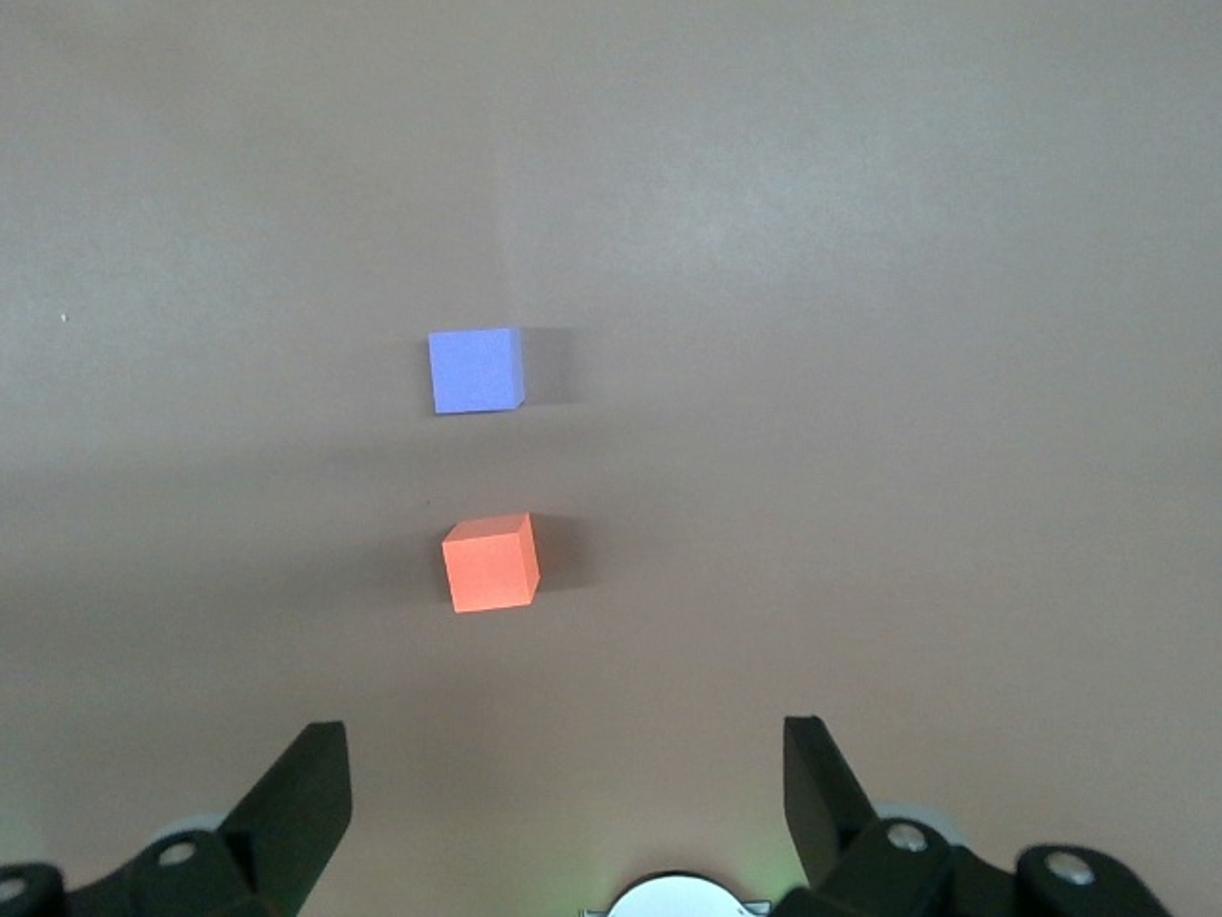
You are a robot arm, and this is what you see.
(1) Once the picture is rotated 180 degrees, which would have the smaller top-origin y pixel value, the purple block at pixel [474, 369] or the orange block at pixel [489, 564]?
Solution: the orange block
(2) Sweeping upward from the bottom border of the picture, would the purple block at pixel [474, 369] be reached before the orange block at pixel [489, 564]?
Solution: no
